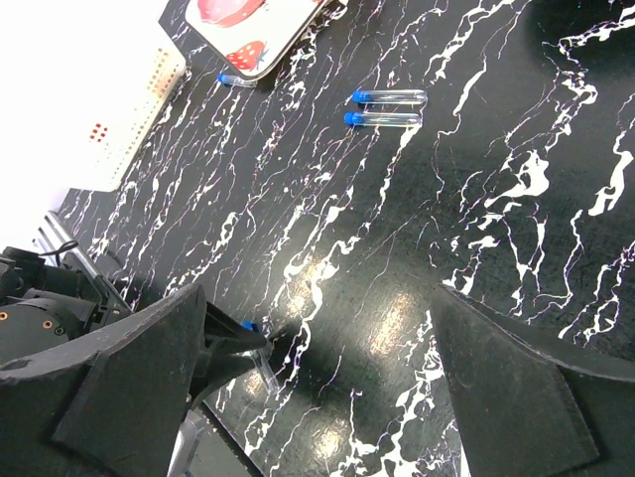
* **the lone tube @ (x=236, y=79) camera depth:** 58.8cm
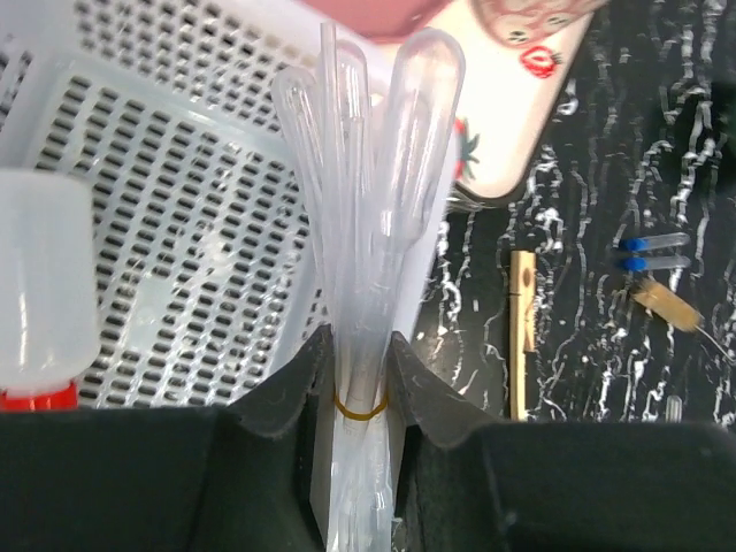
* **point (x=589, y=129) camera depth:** 43.9cm
